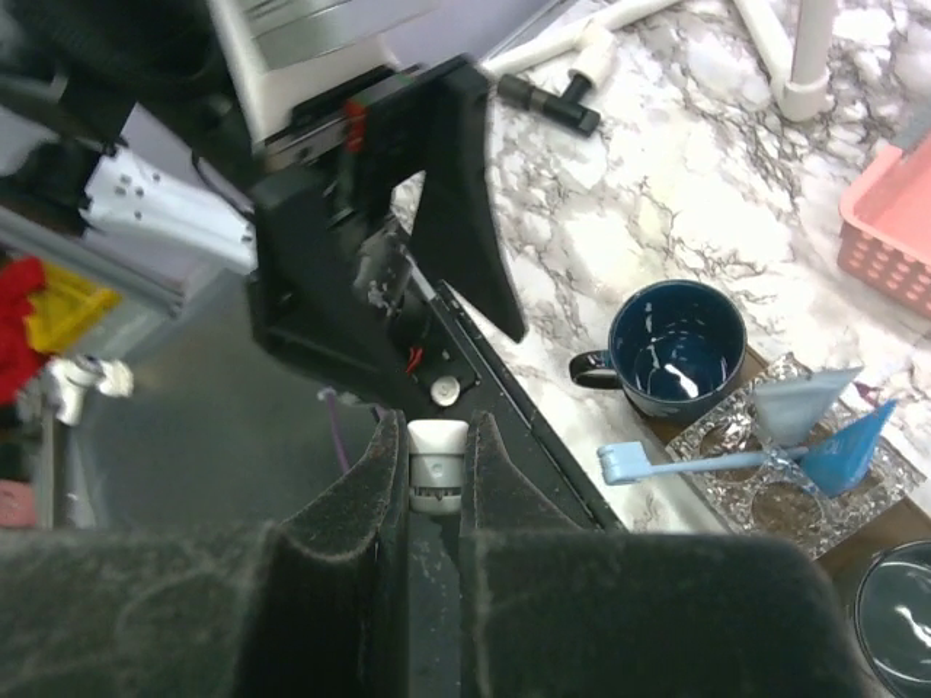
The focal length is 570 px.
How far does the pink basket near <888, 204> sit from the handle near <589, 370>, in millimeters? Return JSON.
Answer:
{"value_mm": 294}
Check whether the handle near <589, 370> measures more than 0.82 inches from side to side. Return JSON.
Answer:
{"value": true}
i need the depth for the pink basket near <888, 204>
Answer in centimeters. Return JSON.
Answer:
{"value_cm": 46.0}
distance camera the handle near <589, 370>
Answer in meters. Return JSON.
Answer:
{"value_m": 0.408}
